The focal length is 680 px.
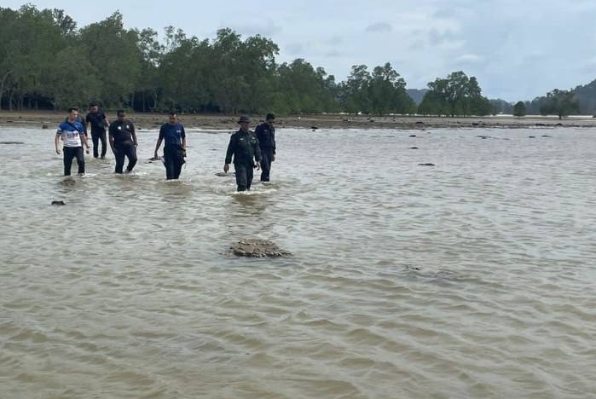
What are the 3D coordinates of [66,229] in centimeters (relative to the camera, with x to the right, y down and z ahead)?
(-391, 52, 1128)

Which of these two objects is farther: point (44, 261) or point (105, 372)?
point (44, 261)

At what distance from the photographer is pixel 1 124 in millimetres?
57802

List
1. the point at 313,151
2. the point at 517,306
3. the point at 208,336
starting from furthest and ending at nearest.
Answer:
the point at 313,151 → the point at 517,306 → the point at 208,336

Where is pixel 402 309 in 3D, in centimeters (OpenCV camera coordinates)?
(110, 116, 734)

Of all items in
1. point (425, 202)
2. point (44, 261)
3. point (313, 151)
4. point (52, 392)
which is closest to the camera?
point (52, 392)

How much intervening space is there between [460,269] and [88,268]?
494 cm

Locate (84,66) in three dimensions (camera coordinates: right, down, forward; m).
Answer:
(-25.07, -15.69, 77.70)

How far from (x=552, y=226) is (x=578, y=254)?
9.44 ft

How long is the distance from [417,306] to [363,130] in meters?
69.1

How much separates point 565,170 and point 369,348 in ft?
80.8

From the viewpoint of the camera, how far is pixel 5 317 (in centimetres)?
655

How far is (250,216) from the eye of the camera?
44.4 feet

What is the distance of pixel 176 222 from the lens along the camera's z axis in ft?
41.0

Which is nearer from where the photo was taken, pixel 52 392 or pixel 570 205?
pixel 52 392

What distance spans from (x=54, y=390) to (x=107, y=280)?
10.6 ft

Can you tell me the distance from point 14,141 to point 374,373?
35565 mm

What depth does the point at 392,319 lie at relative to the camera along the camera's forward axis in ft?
22.9

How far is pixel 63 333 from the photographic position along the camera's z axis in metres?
6.17

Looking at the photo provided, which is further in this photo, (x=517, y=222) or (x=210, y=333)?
(x=517, y=222)

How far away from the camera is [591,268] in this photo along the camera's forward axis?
9.65 metres

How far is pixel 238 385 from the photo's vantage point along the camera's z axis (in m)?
5.20

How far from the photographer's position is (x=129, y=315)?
268 inches
